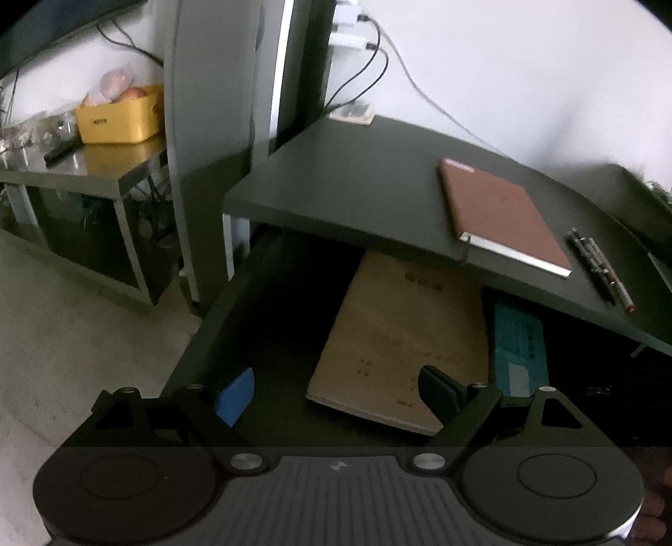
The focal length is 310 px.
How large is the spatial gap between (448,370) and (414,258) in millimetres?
136

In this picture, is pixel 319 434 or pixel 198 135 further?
pixel 198 135

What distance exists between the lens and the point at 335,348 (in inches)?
12.46

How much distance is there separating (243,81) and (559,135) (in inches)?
25.97

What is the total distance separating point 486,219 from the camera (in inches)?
12.01

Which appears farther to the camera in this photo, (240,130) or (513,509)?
(240,130)

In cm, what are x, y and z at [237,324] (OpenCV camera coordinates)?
(-9.2, 2.7, 27.3)

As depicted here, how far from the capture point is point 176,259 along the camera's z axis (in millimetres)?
788

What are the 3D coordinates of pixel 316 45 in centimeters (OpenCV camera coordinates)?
(-4.1, -44.5, 42.9)

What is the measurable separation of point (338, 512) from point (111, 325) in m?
1.059

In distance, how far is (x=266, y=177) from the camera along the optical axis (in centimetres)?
31.1

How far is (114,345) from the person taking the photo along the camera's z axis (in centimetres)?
76.6

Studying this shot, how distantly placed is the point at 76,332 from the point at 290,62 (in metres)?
1.007

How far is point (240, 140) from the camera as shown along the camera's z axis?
19.21 inches

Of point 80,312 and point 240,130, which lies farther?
point 80,312

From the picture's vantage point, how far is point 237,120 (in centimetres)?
46.1

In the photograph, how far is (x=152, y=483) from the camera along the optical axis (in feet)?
0.147

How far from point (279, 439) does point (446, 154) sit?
19.49 inches

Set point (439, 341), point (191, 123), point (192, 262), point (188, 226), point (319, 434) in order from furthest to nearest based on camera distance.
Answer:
point (192, 262), point (188, 226), point (191, 123), point (439, 341), point (319, 434)

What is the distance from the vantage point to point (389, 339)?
1.104 ft

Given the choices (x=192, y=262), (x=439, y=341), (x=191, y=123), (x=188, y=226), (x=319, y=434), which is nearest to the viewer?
(x=319, y=434)

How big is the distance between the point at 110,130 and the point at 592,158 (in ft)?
3.829

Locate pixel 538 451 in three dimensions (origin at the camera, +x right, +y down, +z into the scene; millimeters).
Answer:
(45, 36, 54)
